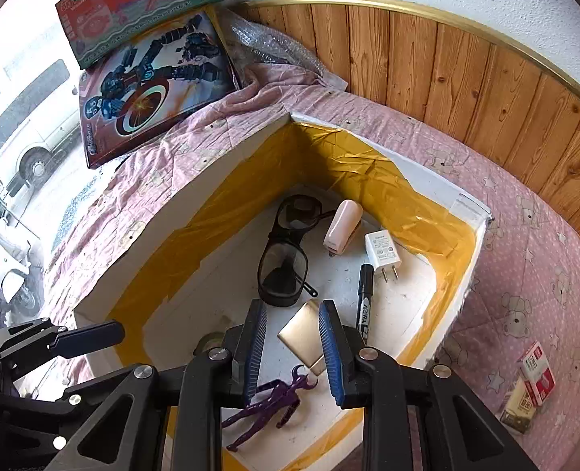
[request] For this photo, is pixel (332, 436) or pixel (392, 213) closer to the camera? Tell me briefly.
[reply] I'd say pixel (332, 436).
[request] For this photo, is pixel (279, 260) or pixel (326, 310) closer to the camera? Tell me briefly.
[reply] I'd say pixel (326, 310).
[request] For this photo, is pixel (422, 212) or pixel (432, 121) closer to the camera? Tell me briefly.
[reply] I'd say pixel (422, 212).
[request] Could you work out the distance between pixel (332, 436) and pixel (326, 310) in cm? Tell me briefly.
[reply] Somewhere around 12.6 cm.
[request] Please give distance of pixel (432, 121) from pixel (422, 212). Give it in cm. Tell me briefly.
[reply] Close to 30.4 cm.
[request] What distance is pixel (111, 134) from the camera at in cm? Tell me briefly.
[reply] Roughly 45.6 cm.
